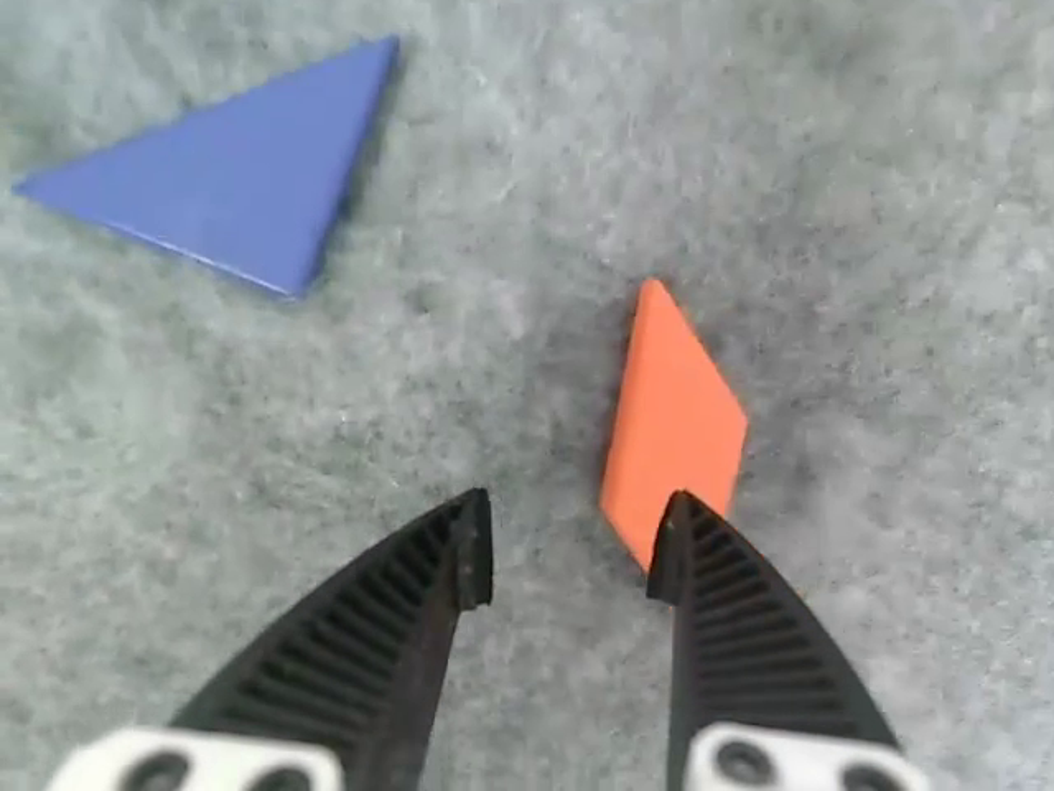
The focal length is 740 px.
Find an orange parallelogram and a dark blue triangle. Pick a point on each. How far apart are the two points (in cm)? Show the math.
Orange parallelogram: at (671, 419), depth ≈ 14.7 cm
Dark blue triangle: at (231, 163), depth ≈ 12.7 cm
Gap in the image plane ≈ 9.0 cm
Depth gap = 14.7 - 12.7 = 2.0 cm
Straight-line distance = sqrt(gap in the image plane^2 + depth gap^2) = sqrt(9.0^2 + 2.0^2) = 9.2 cm
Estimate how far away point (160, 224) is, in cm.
12.6
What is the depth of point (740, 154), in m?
0.150
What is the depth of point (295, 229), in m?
0.131
